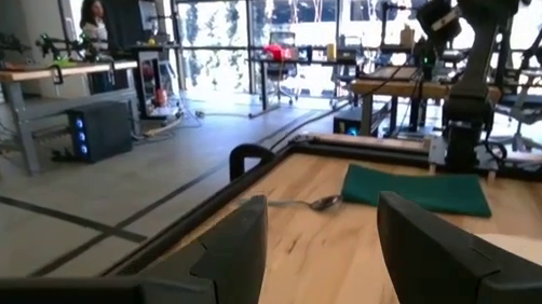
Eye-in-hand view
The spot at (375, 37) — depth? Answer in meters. Approximately 4.341 meters.
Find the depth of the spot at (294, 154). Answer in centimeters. It's roughly 81.8 centimeters from the lens.
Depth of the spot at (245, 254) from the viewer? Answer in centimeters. Depth: 7.7 centimeters.
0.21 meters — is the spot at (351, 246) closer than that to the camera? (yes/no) no
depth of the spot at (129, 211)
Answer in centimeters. That's 243.2 centimeters.
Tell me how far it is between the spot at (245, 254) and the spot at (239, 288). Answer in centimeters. About 0.7 centimeters.
